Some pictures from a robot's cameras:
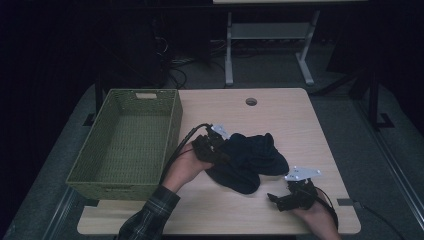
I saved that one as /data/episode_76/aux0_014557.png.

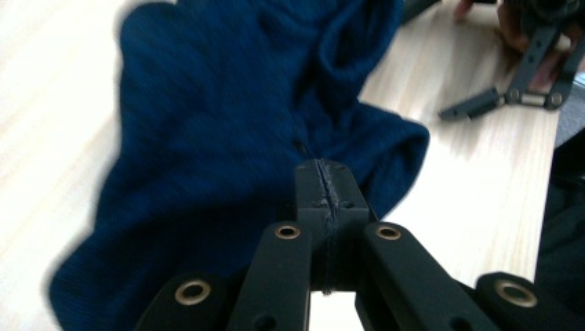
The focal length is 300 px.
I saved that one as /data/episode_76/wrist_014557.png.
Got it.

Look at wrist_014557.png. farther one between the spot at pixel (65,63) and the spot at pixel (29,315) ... spot at pixel (65,63)
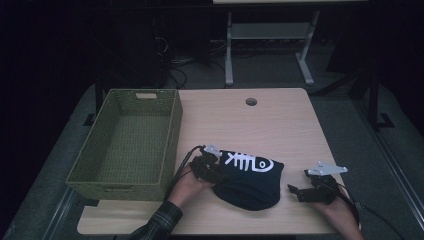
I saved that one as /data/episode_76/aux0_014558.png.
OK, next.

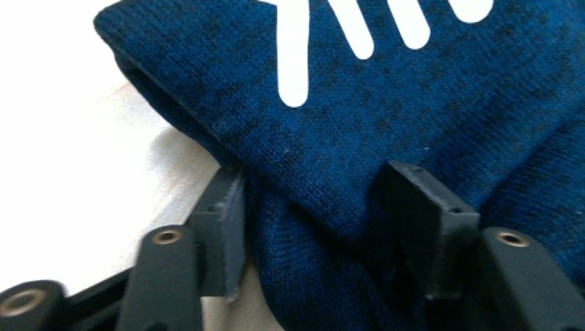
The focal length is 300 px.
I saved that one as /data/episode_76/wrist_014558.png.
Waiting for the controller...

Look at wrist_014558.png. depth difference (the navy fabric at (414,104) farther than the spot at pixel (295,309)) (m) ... 0.025
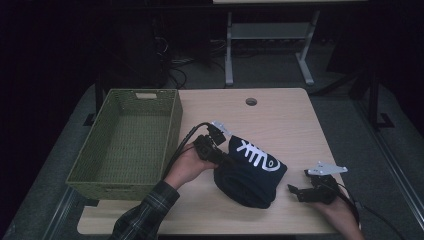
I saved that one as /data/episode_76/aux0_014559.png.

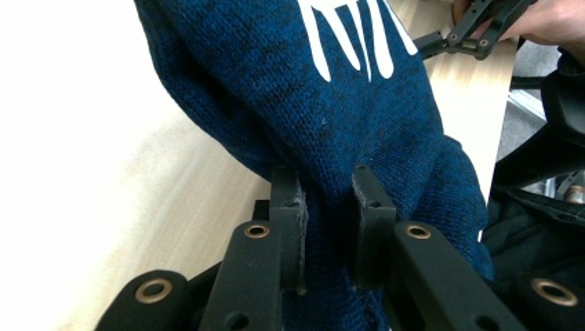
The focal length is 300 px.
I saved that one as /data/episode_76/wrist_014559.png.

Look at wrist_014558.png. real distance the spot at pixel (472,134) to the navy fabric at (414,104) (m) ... 0.025
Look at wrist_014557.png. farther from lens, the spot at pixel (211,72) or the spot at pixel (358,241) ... spot at pixel (211,72)
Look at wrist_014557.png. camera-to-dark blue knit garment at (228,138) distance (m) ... 0.194
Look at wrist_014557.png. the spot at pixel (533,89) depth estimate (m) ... 0.205
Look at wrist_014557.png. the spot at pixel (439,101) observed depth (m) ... 0.248
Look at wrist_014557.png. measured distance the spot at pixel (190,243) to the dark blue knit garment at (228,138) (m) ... 0.069
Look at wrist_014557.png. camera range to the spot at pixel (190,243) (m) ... 0.179
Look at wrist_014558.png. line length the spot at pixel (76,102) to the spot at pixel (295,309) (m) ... 0.106
